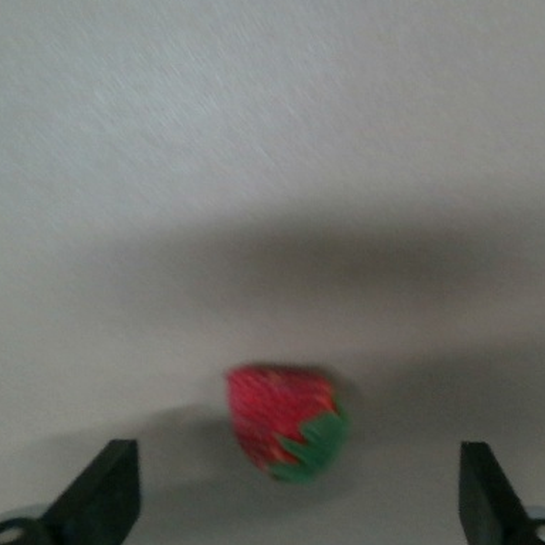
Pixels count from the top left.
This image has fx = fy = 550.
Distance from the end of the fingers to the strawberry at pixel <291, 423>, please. Around 0.7 inches to the strawberry at pixel <291, 423>.
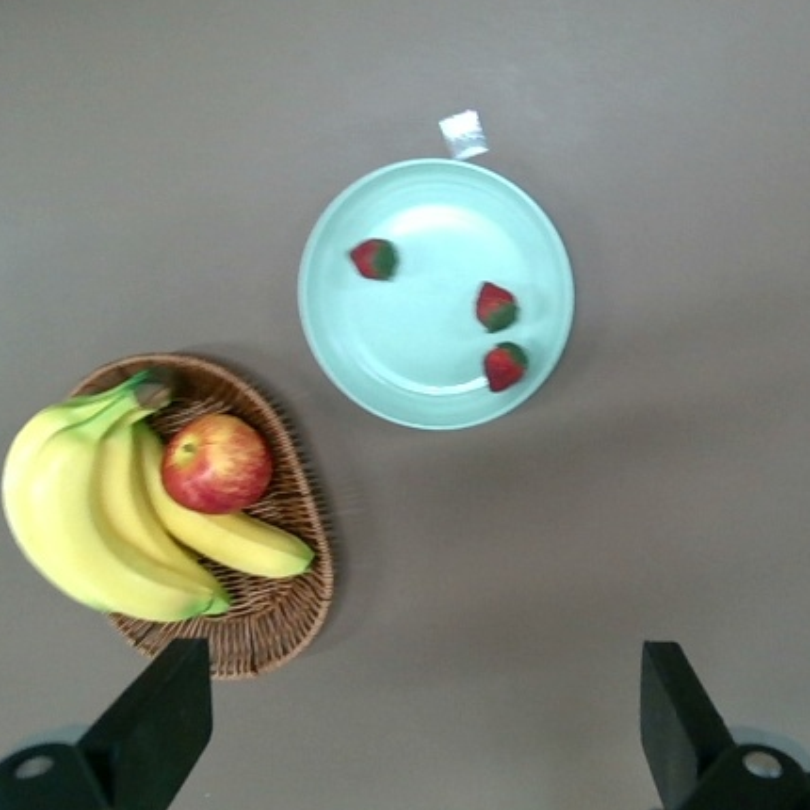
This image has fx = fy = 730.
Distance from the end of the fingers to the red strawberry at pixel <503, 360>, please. Around 14.6 inches to the red strawberry at pixel <503, 360>.
